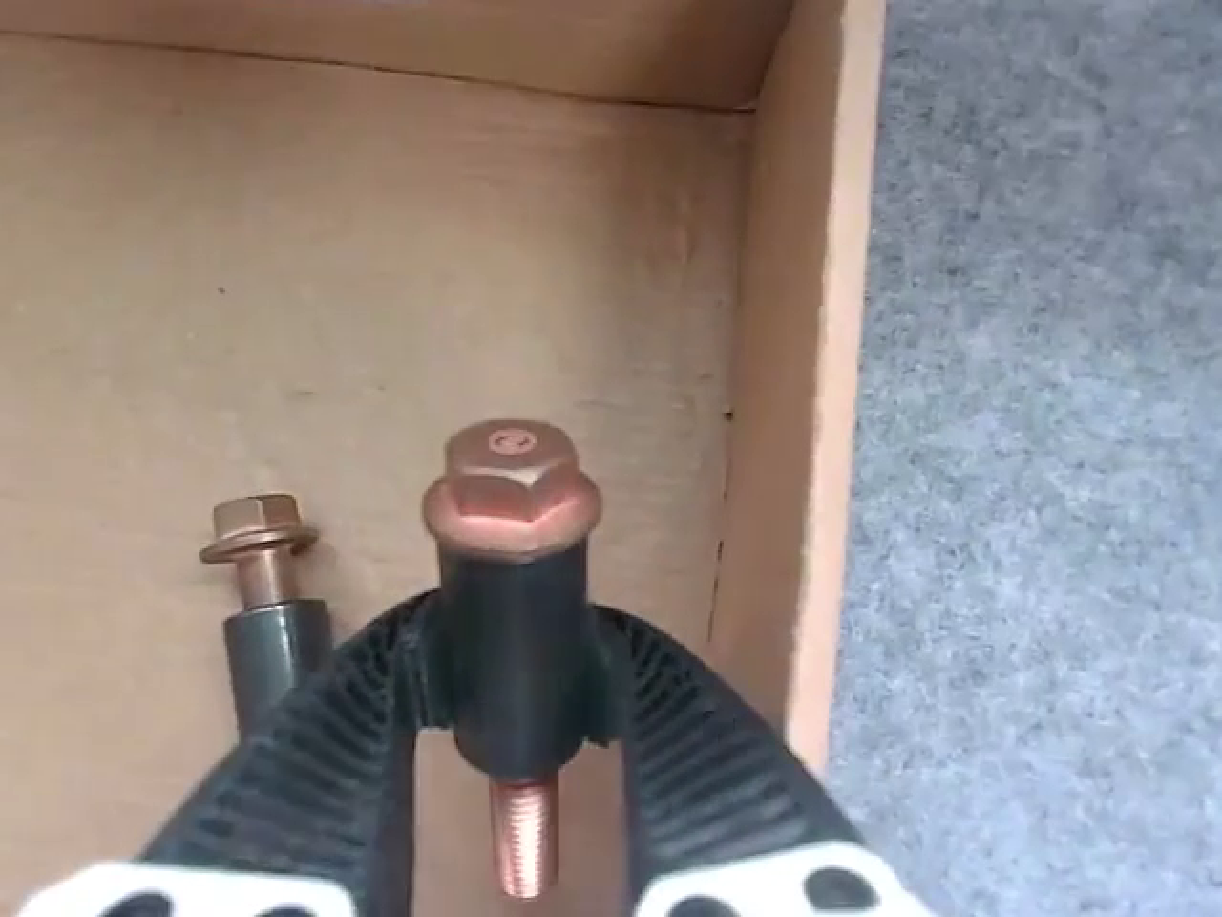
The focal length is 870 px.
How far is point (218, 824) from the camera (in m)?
0.081
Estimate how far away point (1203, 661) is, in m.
0.164
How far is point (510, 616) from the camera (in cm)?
10.3
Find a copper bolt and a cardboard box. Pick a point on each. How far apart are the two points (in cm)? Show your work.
Copper bolt: pixel (260, 530), depth ≈ 16.1 cm
Cardboard box: pixel (281, 266), depth ≈ 18.3 cm
Difference across the image ≈ 5.3 cm
Depth difference = 18.3 - 16.1 = 2.2 cm
Total distance = sqrt(difference across the image^2 + depth difference^2) = sqrt(5.3^2 + 2.2^2) = 5.7 cm
